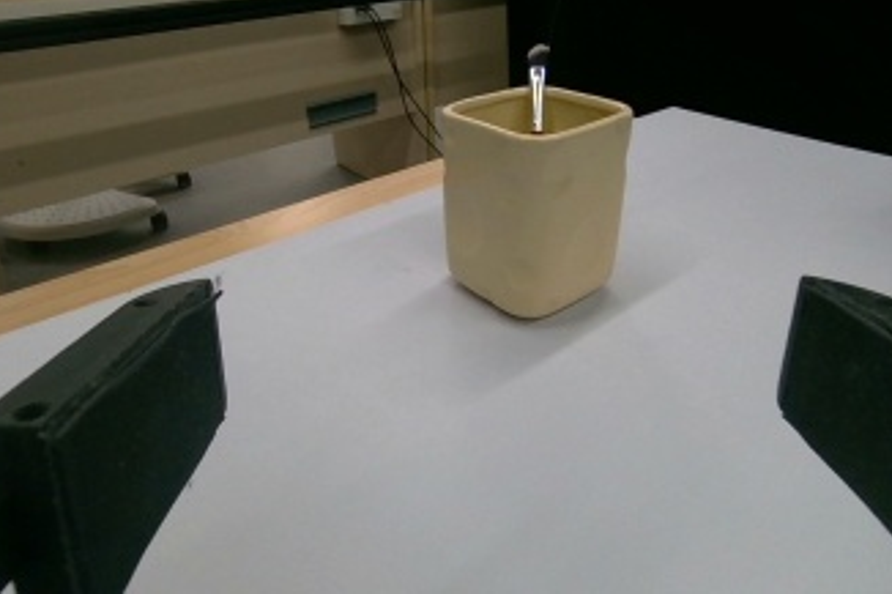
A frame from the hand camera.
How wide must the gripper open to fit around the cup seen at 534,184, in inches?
roughly 3.8in
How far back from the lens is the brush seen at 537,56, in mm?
It's 350mm away.
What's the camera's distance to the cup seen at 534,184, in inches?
11.3in or so.
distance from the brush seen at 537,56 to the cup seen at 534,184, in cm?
Just about 10.7cm.
